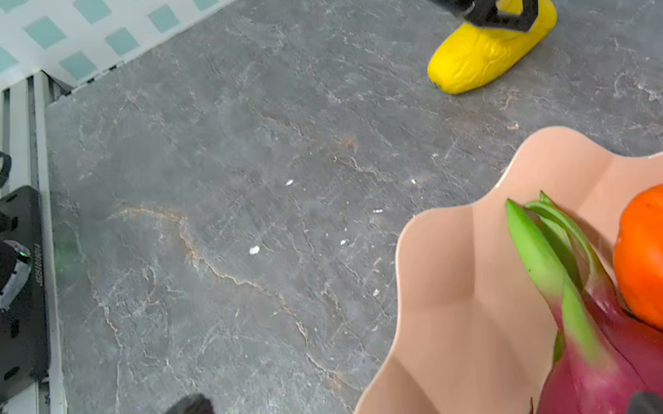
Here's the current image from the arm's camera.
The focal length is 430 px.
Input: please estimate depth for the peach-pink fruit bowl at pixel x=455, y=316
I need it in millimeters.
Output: 236 millimeters
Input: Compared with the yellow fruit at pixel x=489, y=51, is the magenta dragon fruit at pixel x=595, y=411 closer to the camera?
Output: yes
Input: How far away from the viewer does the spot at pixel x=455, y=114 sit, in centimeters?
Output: 34.9 centimeters
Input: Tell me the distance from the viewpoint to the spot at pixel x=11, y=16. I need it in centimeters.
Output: 58.4 centimeters
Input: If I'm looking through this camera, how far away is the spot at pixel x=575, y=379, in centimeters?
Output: 15.7 centimeters
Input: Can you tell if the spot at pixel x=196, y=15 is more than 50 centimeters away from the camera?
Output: yes
